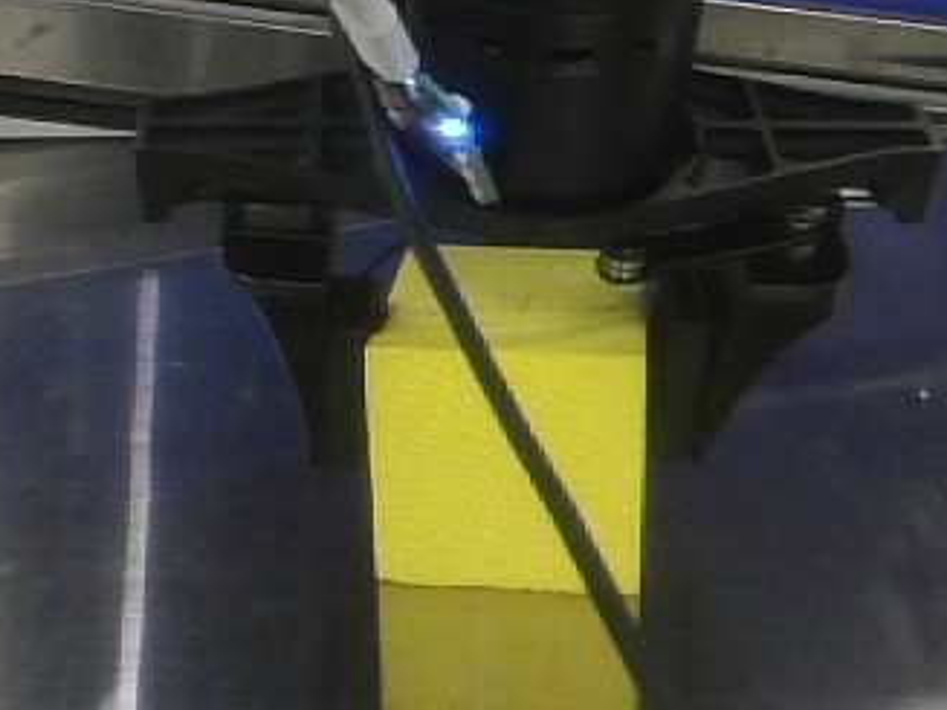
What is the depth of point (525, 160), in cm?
26.3
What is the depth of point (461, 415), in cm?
30.7
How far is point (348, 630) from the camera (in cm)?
35.5
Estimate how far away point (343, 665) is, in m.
0.352
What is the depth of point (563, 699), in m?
0.332
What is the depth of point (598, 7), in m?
0.242
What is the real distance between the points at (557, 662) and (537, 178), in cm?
12.1
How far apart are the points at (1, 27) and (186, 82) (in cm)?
8.6
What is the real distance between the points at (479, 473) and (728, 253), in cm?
7.4
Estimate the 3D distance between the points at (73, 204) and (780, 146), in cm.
46.1
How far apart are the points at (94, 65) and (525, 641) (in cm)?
42.6
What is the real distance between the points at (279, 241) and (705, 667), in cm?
15.2
